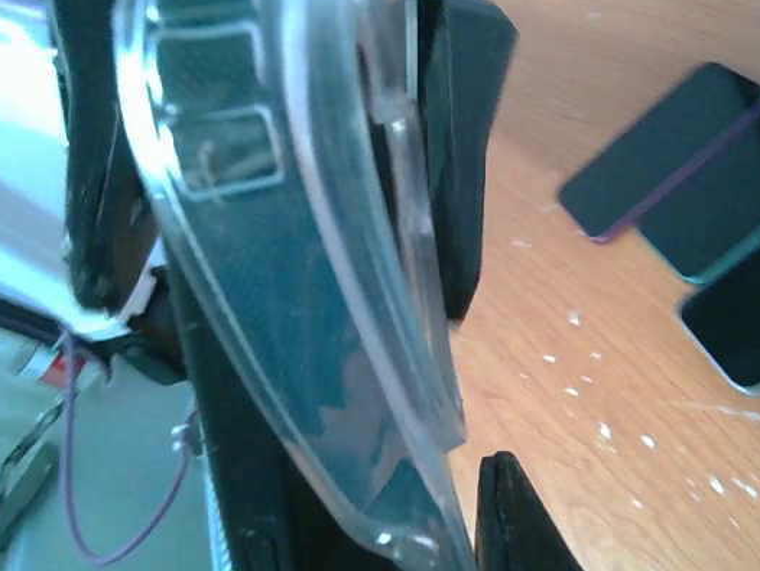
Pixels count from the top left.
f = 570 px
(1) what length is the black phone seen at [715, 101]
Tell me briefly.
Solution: 14.5 cm, roughly.
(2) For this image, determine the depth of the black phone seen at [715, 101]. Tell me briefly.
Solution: 37.8 cm, roughly.
